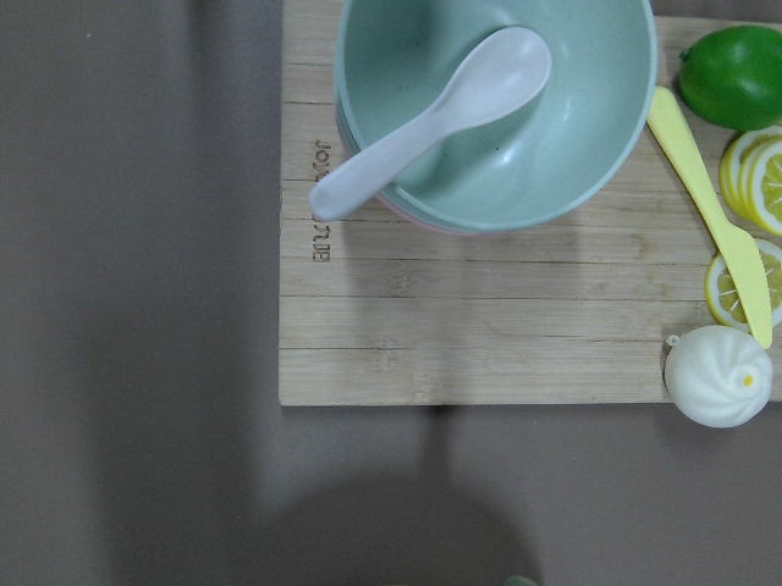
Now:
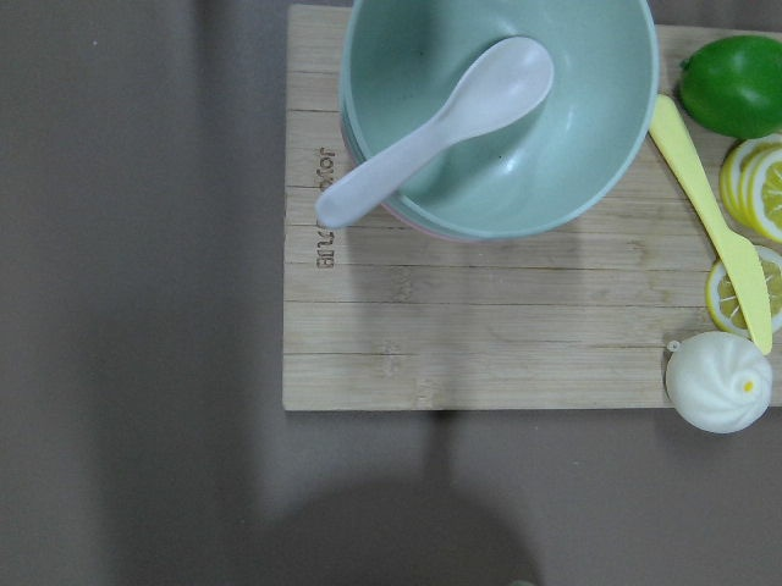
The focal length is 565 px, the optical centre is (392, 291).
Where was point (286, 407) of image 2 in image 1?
[283, 402]
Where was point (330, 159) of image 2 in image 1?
[326, 152]
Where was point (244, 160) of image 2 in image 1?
[240, 153]
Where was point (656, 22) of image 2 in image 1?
[655, 13]
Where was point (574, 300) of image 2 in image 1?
[573, 294]
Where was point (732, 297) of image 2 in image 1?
[732, 290]
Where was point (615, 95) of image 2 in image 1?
[613, 85]
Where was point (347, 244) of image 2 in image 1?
[343, 238]
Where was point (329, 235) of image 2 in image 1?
[325, 228]
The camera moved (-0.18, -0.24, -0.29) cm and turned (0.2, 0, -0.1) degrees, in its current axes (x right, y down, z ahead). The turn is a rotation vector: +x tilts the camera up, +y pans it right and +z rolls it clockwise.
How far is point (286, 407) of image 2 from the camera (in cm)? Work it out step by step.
In image 1: (283, 402)
Lens distortion: small
With the camera's turn undone = (283, 402) rotated by (-0.2, 0, 0.1) degrees = (283, 404)
Parallax in x = 283 - 286 = -3 px, too small to triangulate
Depth by eye ~ 32.8 cm
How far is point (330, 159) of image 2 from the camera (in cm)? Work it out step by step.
In image 1: (326, 152)
Lens distortion: small
With the camera's turn undone = (326, 152) rotated by (-0.2, 0, 0.1) degrees = (326, 154)
Parallax in y = 154 - 159 = -5 px, too small to triangulate
Depth by eye ~ 33.0 cm
